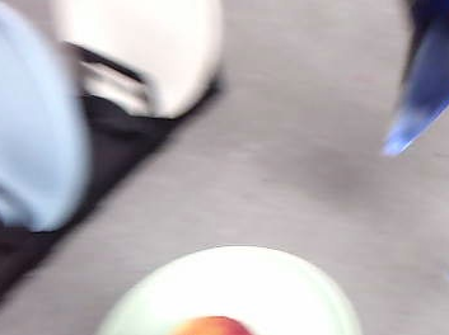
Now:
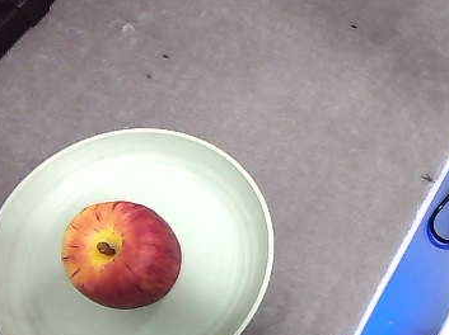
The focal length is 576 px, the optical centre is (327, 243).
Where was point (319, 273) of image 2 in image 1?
out of view
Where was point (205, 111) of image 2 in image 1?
[299, 230]
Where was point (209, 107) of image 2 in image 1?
[303, 227]
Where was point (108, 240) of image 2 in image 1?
out of view
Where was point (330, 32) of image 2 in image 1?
[418, 160]
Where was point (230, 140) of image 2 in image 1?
[321, 258]
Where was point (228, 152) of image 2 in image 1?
[318, 270]
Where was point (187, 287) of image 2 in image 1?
out of view
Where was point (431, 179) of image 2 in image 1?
out of view
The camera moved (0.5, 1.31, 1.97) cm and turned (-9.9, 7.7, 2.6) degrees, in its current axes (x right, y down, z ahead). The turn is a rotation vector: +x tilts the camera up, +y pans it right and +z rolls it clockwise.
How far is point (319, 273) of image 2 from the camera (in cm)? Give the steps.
Match in image 1: out of view, so can't triangulate
Depth by eye ≈ 42.5 cm
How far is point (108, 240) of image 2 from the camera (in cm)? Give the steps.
Match in image 1: out of view, so can't triangulate
Depth by eye ≈ 37.3 cm
